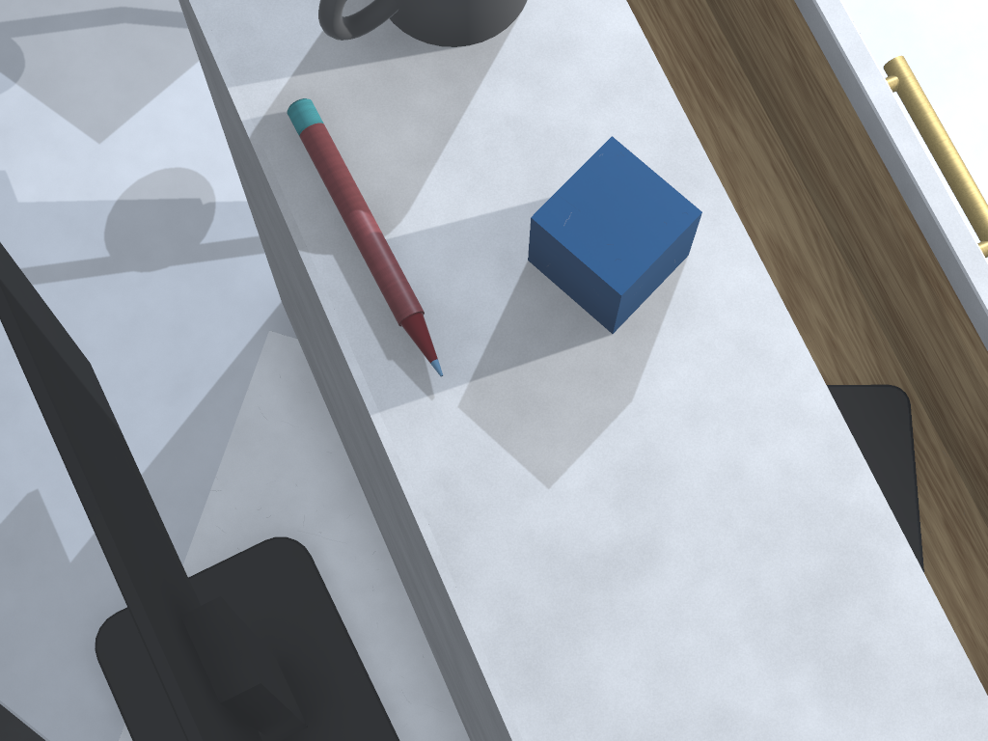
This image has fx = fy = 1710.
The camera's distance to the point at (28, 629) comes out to 124.7 centimetres.
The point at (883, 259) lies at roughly 79.7 centimetres from the camera.
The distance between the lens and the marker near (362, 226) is 72.0 centimetres.
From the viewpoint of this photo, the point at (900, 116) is 75.7 centimetres away.
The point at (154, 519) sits 112.3 centimetres from the camera.
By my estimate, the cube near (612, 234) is 68.0 centimetres from the camera.
